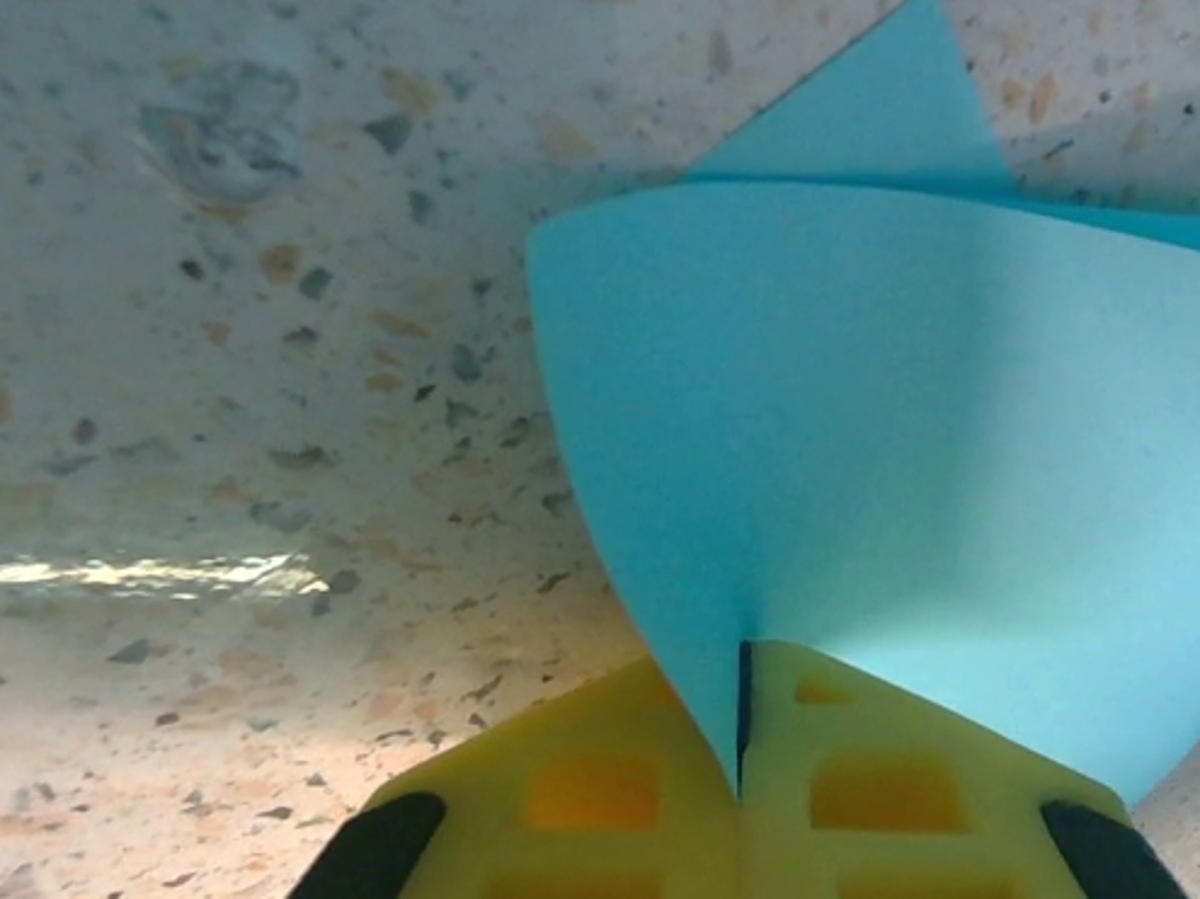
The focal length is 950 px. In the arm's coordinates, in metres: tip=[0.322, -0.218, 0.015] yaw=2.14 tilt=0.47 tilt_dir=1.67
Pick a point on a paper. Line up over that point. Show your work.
Paper: at (1048, 466)
Spot straight below the gripper: (720, 651)
Gap right in the image ~ 0.032 m
Gap up in the image ~ 0.020 m
Image right, in the arm's axes = (cos(yaw), sin(yaw)) = (cos(2.14), sin(2.14)) = (-0.539, 0.842)
Image up, in the arm's axes = (-sin(yaw), cos(yaw)) = (-0.842, -0.539)
Move = gap right * image right + gap up * image up = 0.032 * (-0.539, 0.842) + 0.020 * (-0.842, -0.539) = (-0.034, 0.016) m
Target = tip + move = (0.322, -0.218) + (-0.034, 0.016) = (0.288, -0.202) m
Length of the move = sqrt((-0.034)**2 + 0.016**2) = 0.038 m
Lined up before the move (within 0.02 m)? 0.038 >= 0.02, so no
